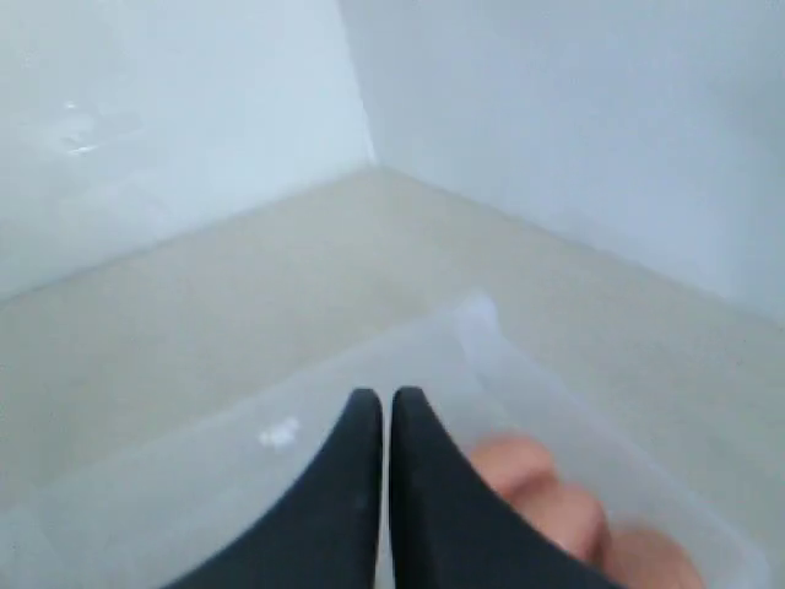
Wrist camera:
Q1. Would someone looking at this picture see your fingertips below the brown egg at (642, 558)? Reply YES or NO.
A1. NO.

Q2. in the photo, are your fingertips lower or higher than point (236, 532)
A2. Higher.

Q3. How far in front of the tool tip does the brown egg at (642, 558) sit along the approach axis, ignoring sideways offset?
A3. Approximately 4.1 in.

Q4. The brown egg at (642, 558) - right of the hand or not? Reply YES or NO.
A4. YES.

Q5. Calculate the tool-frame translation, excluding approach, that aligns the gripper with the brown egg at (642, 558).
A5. Right: 4.4 in / down: 5.5 in.

